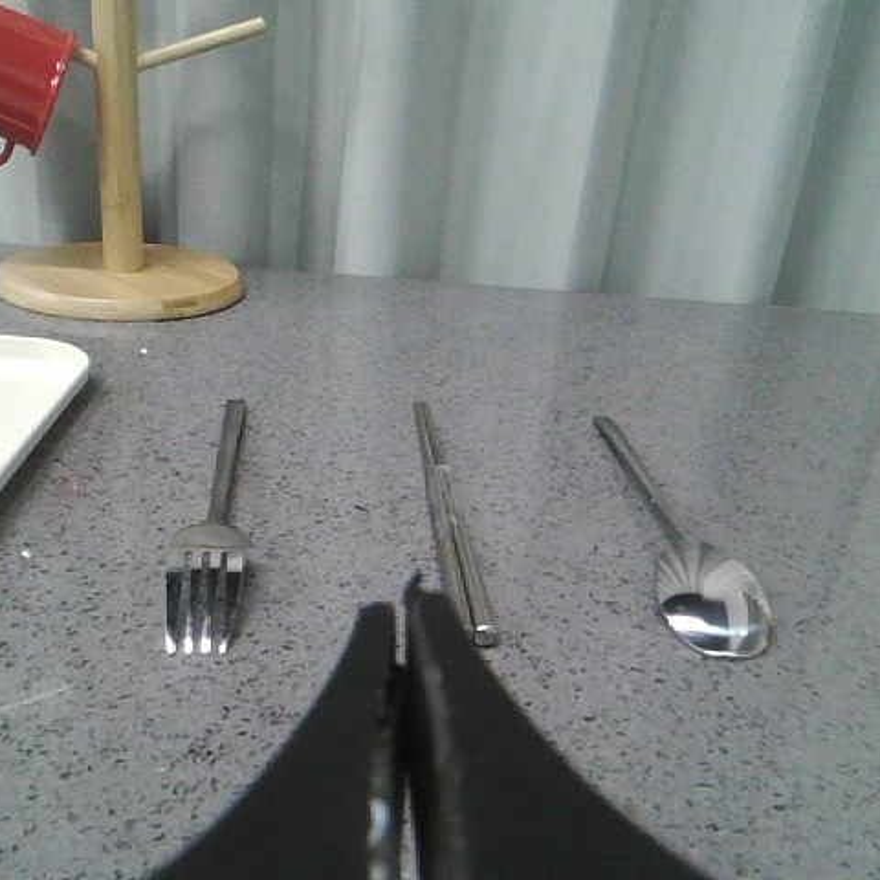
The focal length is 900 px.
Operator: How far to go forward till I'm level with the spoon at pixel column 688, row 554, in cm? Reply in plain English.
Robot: 18.9 cm.
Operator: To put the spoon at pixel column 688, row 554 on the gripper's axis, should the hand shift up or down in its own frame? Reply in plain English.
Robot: You'd move down.
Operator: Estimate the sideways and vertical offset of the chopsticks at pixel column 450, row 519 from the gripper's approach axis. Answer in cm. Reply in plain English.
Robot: Go 1.8 cm right and 8.5 cm down.
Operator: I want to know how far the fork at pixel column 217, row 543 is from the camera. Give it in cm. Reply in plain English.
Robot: It's roughly 29.3 cm from the lens.
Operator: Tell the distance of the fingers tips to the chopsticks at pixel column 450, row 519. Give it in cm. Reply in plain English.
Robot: About 22.6 cm from the chopsticks at pixel column 450, row 519.
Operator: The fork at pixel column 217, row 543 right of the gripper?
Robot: no
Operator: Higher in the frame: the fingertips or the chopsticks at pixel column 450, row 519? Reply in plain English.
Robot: The chopsticks at pixel column 450, row 519 is higher in the frame.
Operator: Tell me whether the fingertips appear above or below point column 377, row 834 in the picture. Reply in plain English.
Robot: In the picture, the fingertips are above point column 377, row 834.
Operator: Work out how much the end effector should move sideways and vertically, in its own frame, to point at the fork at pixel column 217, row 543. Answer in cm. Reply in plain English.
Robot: Go 6.0 cm left and 7.0 cm down.
